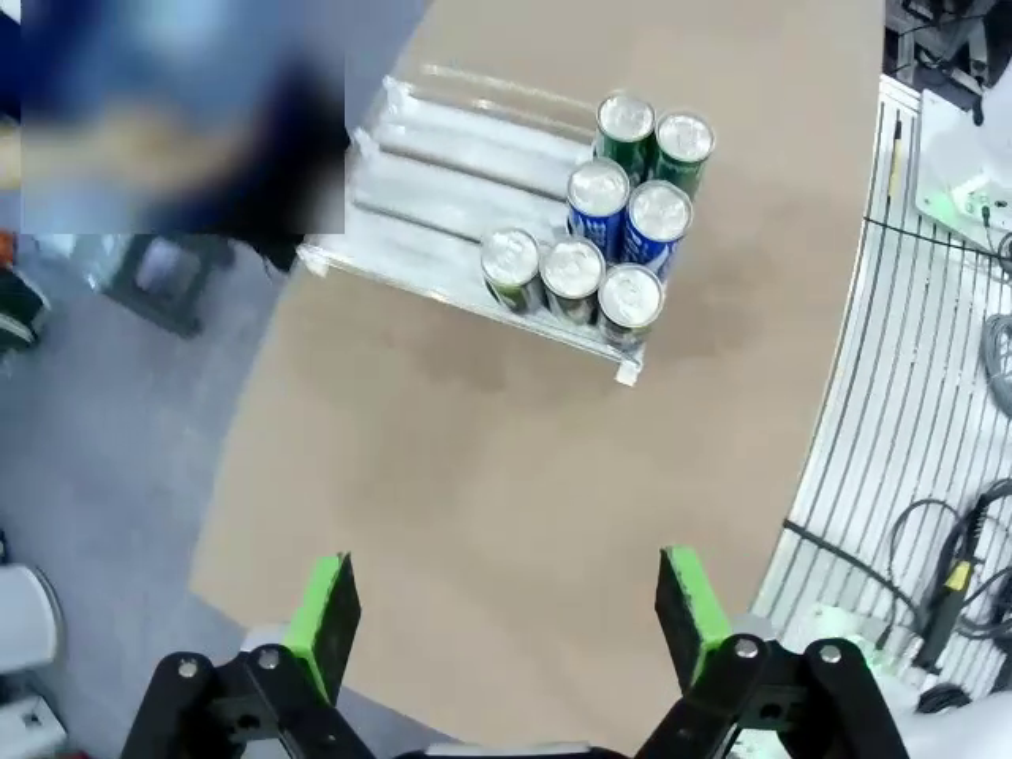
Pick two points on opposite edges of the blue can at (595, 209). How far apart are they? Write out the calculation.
Actual size: about 4.3 cm
Edge pixels: (570, 206), (623, 213)
Apparent size = sqrt((623 - 570)^2 + (213 - 206)^2) = 53 px
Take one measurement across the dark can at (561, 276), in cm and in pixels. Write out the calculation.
Actual size: about 4.7 cm
Edge pixels: (541, 272), (598, 285)
Apparent size = sqrt((598 - 541)^2 + (285 - 272)^2) = 58 px
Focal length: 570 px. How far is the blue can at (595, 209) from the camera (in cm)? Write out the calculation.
Depth = focal length * actual size / apparent size = 570 * 4.3 / 53 = 46.2 cm
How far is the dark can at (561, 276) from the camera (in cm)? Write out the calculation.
Depth = focal length * actual size / apparent size = 570 * 4.7 / 58 = 46.2 cm
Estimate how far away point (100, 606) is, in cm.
153.1
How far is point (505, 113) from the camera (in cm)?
60.4
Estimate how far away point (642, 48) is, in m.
0.59
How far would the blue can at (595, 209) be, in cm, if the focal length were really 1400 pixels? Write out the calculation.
Depth = focal length * actual size / apparent size = 1400 * 4.3 / 53 = 113.6 cm
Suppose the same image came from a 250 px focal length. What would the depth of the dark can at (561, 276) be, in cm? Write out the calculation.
Depth = focal length * actual size / apparent size = 250 * 4.7 / 58 = 20.3 cm
